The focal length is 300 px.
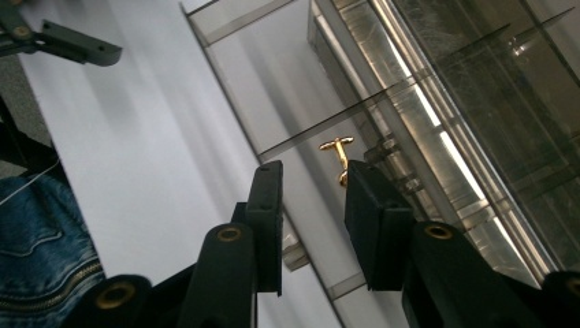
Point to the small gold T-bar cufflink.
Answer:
[341,156]

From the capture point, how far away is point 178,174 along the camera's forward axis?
0.223 meters

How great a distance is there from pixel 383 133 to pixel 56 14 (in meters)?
0.277

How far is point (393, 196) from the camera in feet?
0.254

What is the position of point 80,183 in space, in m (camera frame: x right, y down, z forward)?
(-0.159, 0.015, 0.224)

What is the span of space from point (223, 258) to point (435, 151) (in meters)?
0.115

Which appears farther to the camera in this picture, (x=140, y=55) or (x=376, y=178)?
(x=140, y=55)

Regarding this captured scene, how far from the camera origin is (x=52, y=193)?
0.312 metres

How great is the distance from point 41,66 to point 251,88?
170 mm

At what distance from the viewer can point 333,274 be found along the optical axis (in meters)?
0.211

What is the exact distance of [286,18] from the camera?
238mm

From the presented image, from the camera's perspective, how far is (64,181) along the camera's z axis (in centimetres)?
32.8

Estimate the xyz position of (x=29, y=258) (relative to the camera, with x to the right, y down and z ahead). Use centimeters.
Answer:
(-22.7, 8.3, 25.8)

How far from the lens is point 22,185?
12.32 inches

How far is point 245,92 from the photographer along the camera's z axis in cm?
23.1

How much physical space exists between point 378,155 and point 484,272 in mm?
135

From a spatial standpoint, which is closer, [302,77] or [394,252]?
[394,252]

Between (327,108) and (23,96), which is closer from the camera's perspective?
(327,108)
